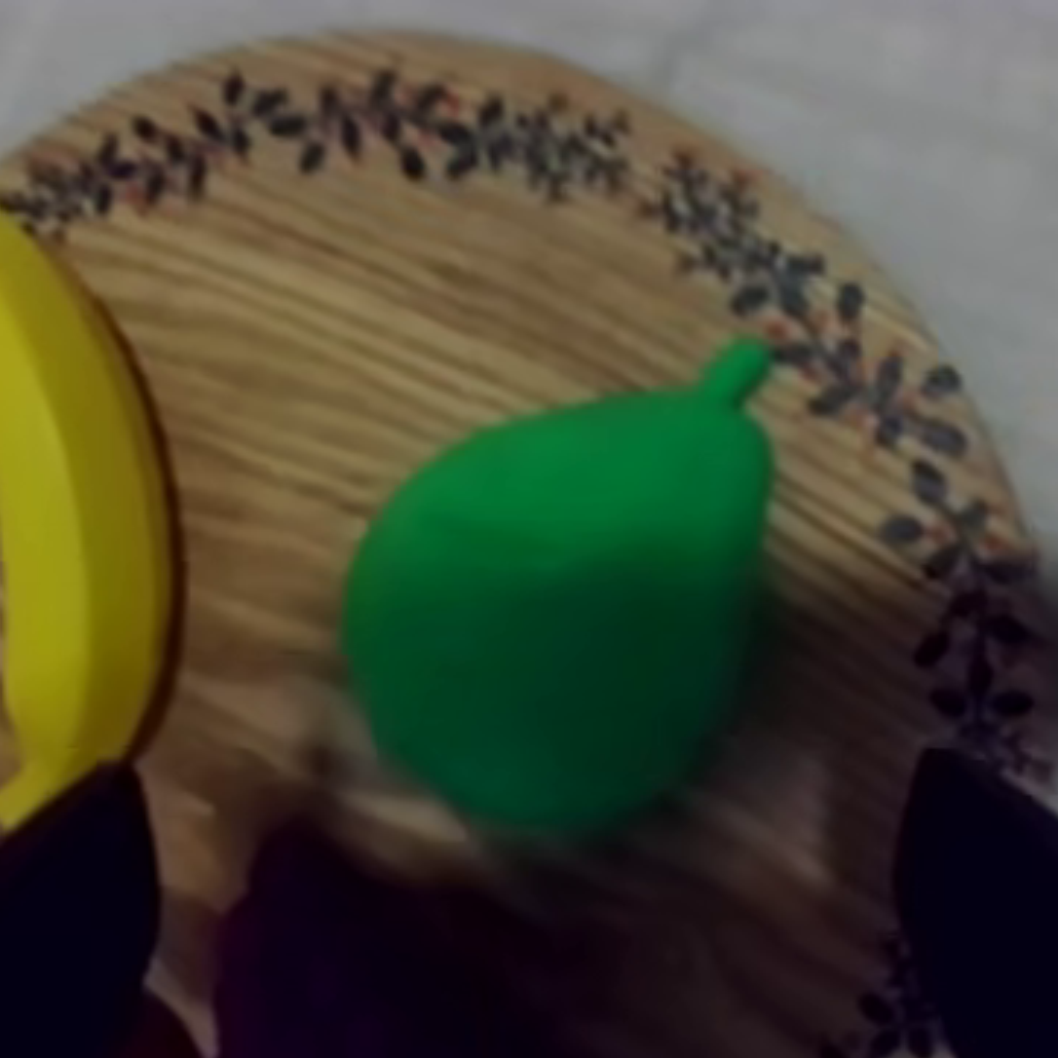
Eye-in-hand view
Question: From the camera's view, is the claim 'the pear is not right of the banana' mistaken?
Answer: Yes

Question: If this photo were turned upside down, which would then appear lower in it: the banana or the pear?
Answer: The banana

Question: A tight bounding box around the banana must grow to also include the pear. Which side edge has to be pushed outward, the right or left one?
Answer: Right

